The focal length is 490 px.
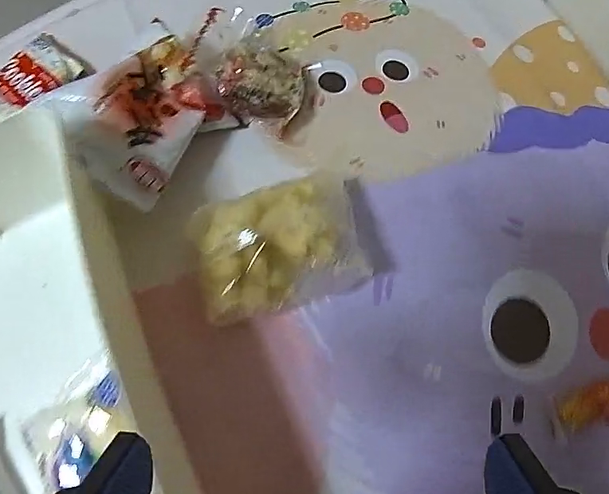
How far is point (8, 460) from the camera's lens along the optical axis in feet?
0.722

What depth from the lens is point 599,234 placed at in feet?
0.922

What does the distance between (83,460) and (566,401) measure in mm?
263

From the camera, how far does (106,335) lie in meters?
0.166

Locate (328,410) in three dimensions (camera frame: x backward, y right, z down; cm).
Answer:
(-24.3, 1.2, 8.4)

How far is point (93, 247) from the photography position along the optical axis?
197 millimetres

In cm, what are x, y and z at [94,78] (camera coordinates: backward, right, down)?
(-23.3, -11.0, -9.2)

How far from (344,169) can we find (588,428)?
0.214 meters

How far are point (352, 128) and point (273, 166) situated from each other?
54mm

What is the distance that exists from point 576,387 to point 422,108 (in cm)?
19.7

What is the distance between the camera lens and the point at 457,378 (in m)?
0.250

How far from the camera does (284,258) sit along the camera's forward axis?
0.234m

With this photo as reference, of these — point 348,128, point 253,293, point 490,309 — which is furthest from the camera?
point 348,128

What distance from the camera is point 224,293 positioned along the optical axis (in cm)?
23.1

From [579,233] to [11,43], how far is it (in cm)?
43.7

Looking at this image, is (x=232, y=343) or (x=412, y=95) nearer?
(x=232, y=343)

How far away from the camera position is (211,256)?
0.768 feet

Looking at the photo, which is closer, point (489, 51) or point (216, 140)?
point (216, 140)

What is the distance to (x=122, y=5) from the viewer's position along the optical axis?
32.6cm

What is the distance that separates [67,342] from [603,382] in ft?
1.036

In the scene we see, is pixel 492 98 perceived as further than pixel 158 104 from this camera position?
Yes

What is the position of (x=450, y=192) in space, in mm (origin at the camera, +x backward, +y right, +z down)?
(-284, 87, -34)

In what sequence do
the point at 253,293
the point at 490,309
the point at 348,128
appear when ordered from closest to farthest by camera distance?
the point at 253,293 < the point at 490,309 < the point at 348,128
